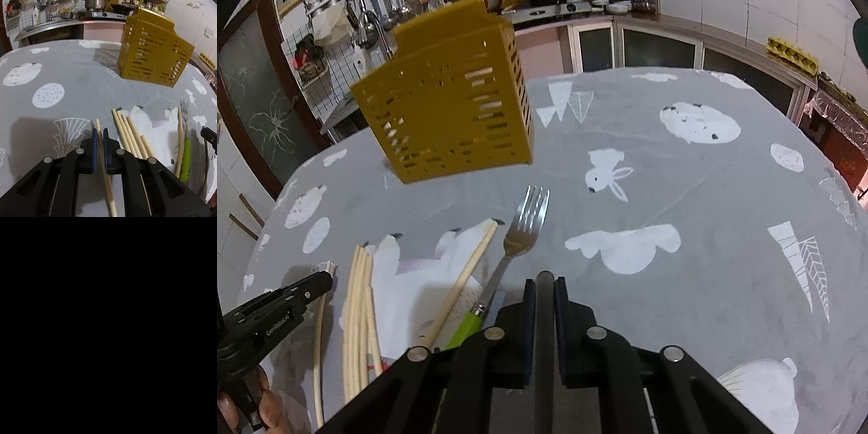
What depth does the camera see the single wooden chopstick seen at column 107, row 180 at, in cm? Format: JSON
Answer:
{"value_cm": 10.0}
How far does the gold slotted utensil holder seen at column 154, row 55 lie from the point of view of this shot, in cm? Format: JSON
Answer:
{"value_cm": 16.9}
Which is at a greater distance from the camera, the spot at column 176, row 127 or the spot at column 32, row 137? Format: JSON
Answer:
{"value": "spot at column 176, row 127"}
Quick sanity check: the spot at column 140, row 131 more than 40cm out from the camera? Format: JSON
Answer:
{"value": false}
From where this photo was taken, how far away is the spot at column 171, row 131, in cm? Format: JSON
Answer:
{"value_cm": 15.8}
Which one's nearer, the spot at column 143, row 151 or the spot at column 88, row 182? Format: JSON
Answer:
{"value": "spot at column 88, row 182"}
